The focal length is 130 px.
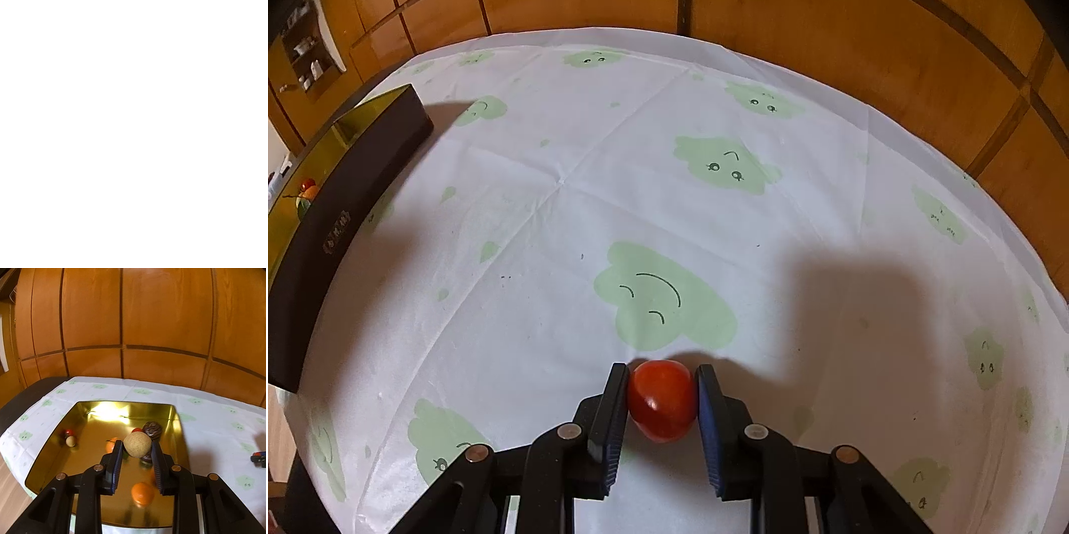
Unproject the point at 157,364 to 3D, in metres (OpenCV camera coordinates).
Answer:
(0.106, -0.159, 0.523)

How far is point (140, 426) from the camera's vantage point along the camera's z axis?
322 millimetres

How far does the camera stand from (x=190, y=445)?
0.859 ft

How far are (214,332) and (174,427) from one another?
41.2cm

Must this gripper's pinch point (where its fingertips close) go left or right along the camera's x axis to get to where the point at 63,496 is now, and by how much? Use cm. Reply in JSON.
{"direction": "left", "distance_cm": 4.4}

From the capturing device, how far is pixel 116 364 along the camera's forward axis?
587mm

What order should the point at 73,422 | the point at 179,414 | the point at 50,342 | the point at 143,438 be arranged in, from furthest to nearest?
the point at 50,342
the point at 179,414
the point at 73,422
the point at 143,438

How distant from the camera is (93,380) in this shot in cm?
59.0

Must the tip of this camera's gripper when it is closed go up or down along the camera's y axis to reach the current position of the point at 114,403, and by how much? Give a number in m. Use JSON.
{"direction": "up", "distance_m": 0.040}

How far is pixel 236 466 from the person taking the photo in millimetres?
191

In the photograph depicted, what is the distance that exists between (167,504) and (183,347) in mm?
512

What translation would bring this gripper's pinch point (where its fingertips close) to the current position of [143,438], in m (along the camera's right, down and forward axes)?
(0.006, -0.010, -0.016)

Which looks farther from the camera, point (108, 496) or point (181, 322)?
point (181, 322)

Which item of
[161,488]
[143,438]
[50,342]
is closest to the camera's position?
[161,488]

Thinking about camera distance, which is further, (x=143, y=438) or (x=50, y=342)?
(x=50, y=342)

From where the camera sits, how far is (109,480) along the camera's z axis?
0.068 m

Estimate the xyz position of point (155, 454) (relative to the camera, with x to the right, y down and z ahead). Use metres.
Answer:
(0.019, 0.043, 0.094)

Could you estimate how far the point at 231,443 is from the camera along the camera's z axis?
254 mm

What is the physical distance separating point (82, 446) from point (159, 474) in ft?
0.789

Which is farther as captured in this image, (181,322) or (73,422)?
(181,322)

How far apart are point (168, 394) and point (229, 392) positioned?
31.2 cm

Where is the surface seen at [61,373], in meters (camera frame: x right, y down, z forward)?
(-0.474, -0.189, 0.725)

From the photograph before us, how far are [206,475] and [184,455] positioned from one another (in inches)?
3.18

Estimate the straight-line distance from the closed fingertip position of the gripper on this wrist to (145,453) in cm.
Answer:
2.1

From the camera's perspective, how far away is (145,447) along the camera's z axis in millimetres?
109

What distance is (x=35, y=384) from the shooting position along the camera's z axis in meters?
0.628

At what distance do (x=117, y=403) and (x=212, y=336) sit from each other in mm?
445
